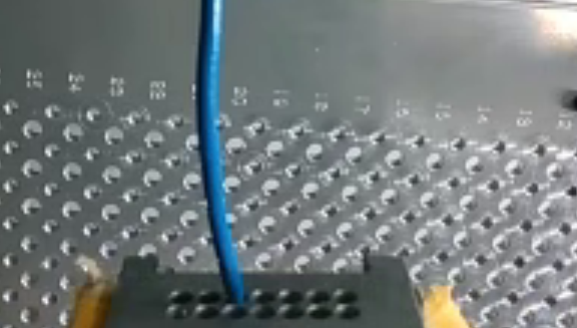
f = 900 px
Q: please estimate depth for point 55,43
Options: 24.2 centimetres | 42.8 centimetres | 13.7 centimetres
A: 42.8 centimetres
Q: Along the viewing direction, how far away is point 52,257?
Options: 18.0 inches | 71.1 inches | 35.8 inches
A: 18.0 inches
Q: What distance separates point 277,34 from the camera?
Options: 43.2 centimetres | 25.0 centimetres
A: 43.2 centimetres
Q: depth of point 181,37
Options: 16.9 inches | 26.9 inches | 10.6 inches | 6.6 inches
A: 16.9 inches
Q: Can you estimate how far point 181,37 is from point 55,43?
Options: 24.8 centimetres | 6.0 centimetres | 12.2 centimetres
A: 6.0 centimetres
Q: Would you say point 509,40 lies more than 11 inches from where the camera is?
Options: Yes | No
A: Yes
